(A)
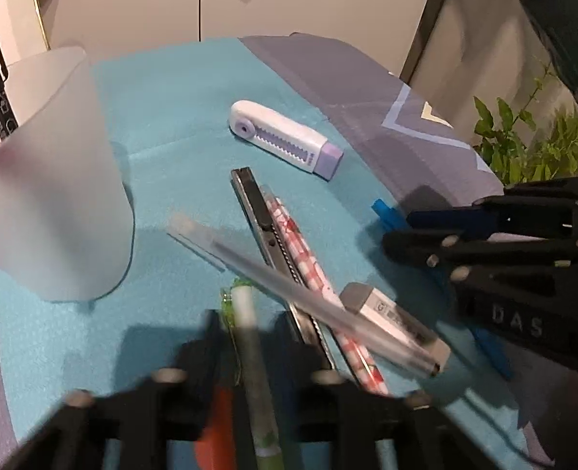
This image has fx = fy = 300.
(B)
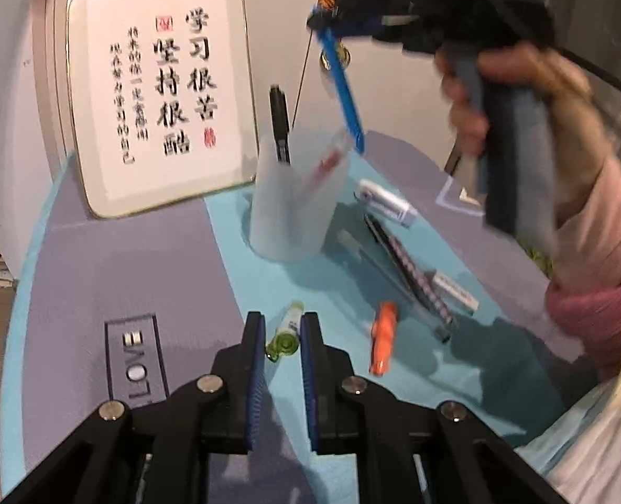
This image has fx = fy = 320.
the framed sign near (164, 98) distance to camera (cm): 25.7
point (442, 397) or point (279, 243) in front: point (442, 397)
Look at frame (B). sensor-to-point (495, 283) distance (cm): 32.3
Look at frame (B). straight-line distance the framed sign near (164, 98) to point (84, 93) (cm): 8.0
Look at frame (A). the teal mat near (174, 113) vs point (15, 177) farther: teal mat near (174, 113)
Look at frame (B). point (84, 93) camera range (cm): 20.5
